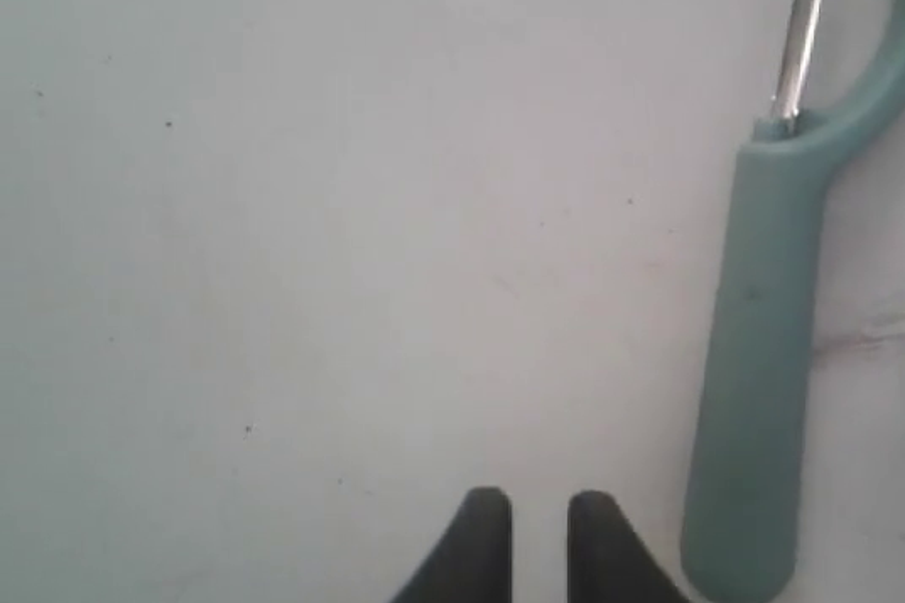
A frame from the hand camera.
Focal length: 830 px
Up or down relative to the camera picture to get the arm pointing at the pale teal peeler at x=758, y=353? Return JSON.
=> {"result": "up"}
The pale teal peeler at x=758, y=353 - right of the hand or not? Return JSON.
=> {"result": true}
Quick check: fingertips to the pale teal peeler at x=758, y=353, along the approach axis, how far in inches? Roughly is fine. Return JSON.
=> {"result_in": 2}
